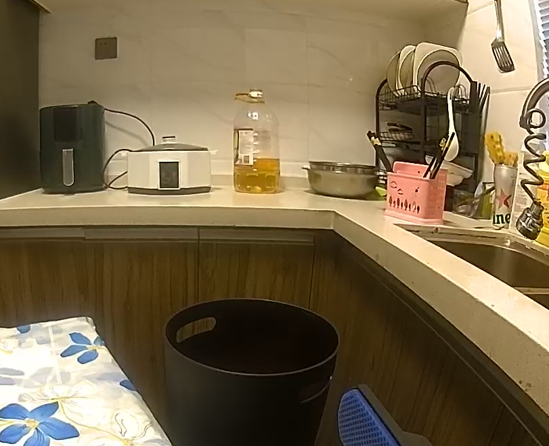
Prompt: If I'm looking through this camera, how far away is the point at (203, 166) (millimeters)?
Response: 1304 millimeters

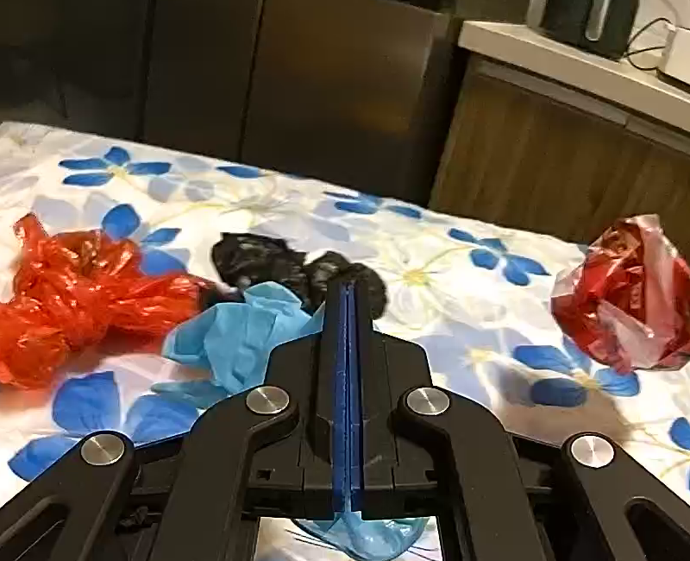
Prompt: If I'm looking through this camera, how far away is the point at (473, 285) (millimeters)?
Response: 411 millimeters

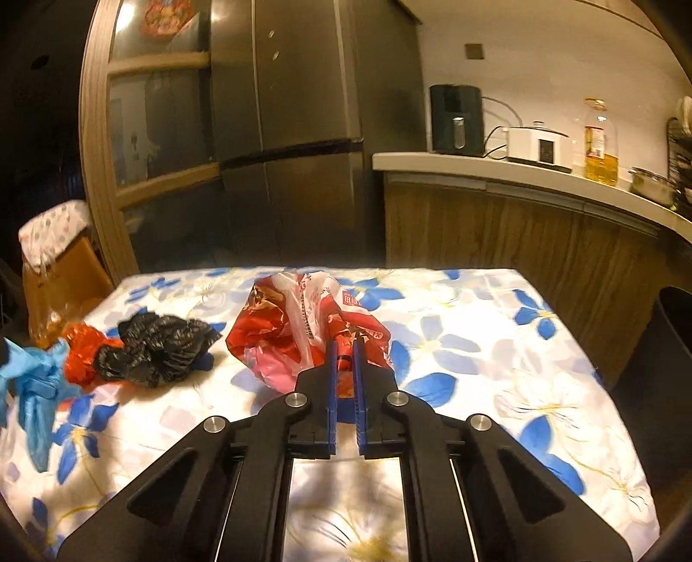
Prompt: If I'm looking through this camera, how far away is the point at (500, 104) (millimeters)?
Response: 839 millimeters

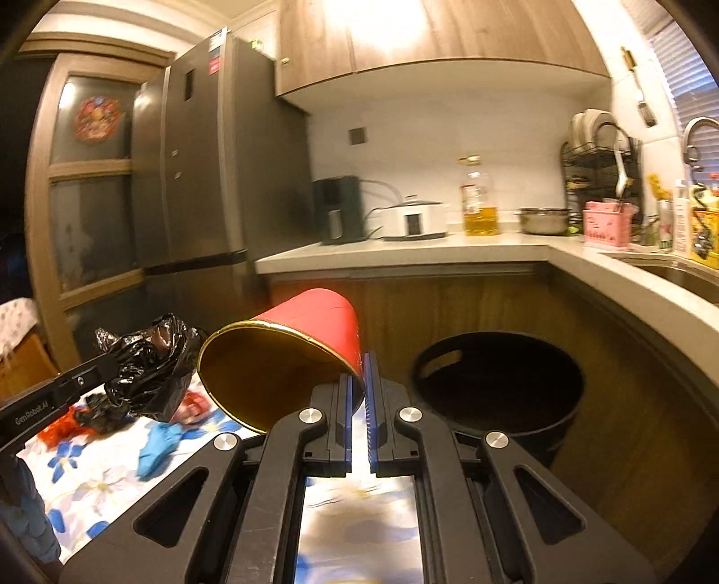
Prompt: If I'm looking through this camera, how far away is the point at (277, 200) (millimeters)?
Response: 1097 millimeters

